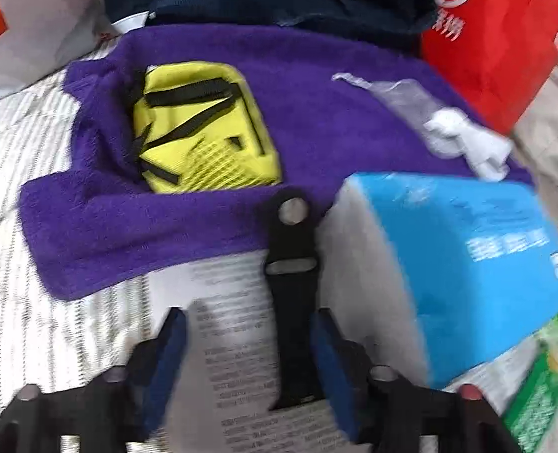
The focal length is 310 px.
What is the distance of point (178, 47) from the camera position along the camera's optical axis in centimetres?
22.4

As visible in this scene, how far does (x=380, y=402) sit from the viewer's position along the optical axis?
70 mm

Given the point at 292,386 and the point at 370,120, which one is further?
the point at 370,120

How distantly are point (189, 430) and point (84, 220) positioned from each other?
94 mm

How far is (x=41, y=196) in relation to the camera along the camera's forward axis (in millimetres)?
96

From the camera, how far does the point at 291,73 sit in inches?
10.20

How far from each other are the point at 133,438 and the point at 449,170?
0.865 feet

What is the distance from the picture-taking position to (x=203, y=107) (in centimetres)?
17.5

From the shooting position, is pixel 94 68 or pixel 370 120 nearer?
pixel 94 68

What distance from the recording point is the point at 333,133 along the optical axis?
8.52 inches

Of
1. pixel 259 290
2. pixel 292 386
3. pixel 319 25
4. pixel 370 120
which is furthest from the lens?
pixel 319 25

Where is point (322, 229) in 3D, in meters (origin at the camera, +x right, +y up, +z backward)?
(0.021, -0.001, -0.146)

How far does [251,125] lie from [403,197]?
97mm

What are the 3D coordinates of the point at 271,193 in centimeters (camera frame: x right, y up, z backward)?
(-0.3, 1.4, -12.9)

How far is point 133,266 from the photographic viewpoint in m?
0.127

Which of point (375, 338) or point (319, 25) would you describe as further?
point (319, 25)

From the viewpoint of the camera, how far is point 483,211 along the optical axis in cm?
12.0

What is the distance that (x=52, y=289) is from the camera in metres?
0.112

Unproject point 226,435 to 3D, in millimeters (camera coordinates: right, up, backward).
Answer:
(-19, -84, -101)

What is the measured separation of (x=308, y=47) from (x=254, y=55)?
0.056 meters

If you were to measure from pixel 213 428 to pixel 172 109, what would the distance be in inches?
6.83

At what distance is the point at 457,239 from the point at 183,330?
0.112m

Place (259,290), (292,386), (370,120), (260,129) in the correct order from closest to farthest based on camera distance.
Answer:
(292,386) < (259,290) < (260,129) < (370,120)
